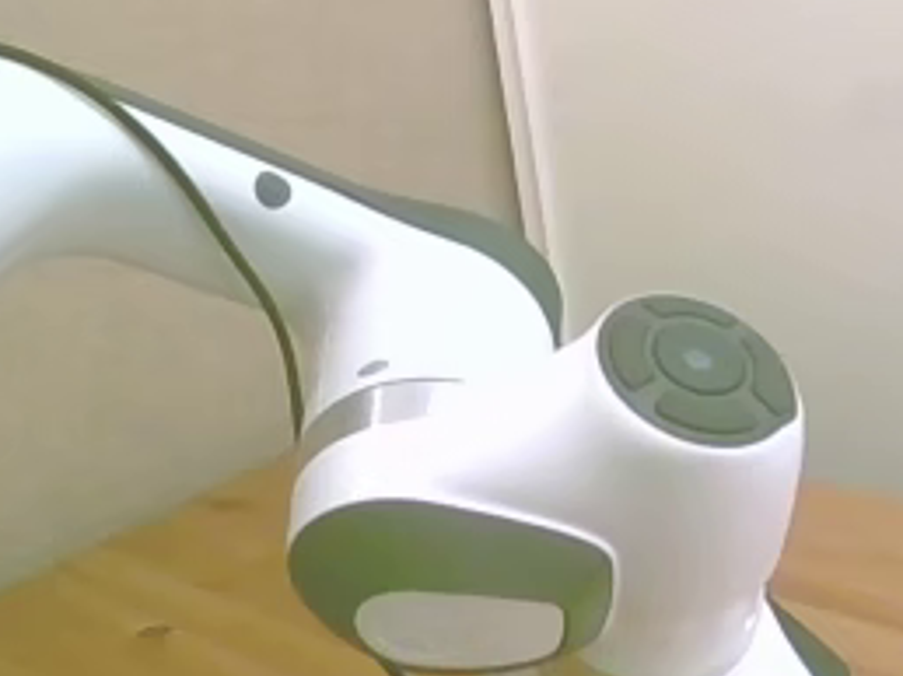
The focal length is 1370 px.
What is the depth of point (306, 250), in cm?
51.0
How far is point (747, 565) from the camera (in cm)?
47.0
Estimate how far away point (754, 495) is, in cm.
44.7
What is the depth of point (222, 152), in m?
0.49
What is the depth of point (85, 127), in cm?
44.1
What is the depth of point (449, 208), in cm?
54.0
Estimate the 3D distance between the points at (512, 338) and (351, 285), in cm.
6.6
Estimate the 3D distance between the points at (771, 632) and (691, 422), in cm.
15.1
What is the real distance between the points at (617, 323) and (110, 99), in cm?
18.9
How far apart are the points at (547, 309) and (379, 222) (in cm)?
7.4
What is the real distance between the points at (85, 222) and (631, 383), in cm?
19.4
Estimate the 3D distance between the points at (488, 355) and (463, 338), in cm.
1.1
